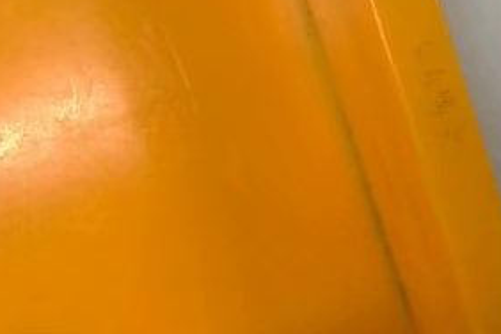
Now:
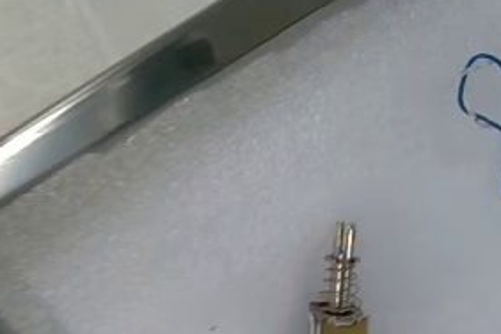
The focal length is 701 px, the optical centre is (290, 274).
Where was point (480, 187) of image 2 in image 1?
out of view
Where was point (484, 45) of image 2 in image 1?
out of view
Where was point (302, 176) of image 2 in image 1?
out of view
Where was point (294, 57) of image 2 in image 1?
out of view
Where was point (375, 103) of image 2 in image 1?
out of view
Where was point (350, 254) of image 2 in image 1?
out of view
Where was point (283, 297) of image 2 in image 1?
out of view
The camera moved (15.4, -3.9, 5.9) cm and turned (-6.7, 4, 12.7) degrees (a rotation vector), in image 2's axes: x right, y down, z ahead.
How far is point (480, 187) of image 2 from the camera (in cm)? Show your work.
Match in image 1: out of view, so can't triangulate
Estimated depth ≈ 19.8 cm
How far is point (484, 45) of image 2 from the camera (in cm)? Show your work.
Match in image 1: out of view, so can't triangulate
Estimated depth ≈ 18.8 cm
